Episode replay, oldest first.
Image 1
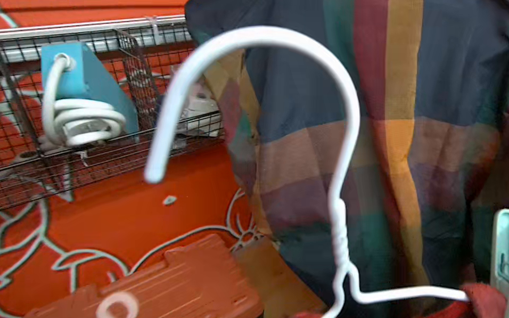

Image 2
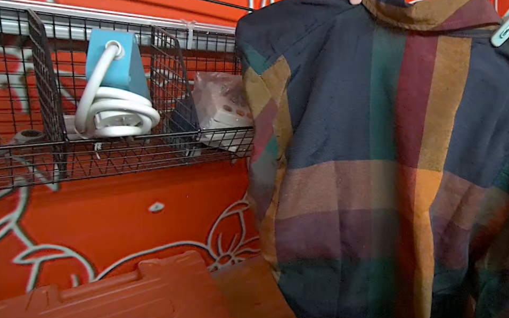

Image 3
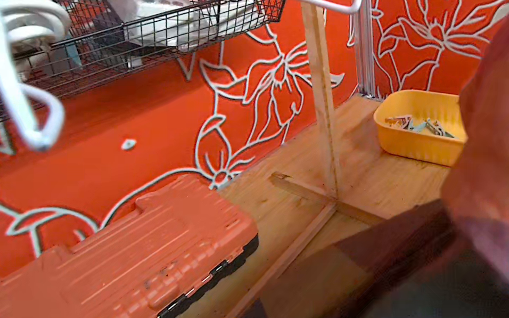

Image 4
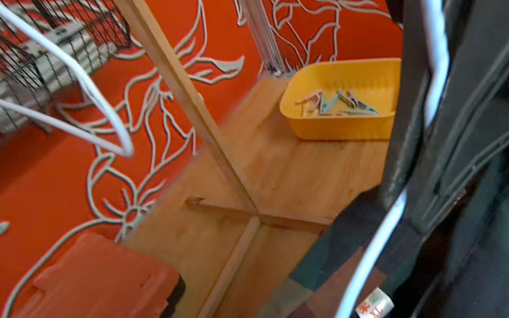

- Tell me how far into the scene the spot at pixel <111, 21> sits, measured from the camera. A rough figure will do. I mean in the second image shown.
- 47 cm.
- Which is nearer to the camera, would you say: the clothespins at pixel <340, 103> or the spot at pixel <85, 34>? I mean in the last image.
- The spot at pixel <85, 34>.
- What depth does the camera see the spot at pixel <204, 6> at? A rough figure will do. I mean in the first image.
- 38 cm.
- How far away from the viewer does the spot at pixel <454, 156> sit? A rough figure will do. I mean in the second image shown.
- 35 cm.
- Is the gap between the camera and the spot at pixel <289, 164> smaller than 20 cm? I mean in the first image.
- No.
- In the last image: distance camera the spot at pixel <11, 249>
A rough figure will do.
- 60 cm.
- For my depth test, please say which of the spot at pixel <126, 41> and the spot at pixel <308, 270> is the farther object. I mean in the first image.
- The spot at pixel <126, 41>.
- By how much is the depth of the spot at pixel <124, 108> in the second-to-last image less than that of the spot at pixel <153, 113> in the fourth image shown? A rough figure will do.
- 14 cm.
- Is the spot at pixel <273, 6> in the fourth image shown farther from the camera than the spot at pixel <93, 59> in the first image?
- Yes.
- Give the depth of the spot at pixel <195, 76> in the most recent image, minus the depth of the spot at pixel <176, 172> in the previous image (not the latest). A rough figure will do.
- 11 cm.
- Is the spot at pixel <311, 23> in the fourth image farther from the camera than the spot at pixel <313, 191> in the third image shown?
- Yes.
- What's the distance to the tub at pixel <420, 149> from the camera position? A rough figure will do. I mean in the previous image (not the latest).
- 61 cm.
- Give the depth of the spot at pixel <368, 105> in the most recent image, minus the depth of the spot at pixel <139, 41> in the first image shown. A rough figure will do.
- 15 cm.
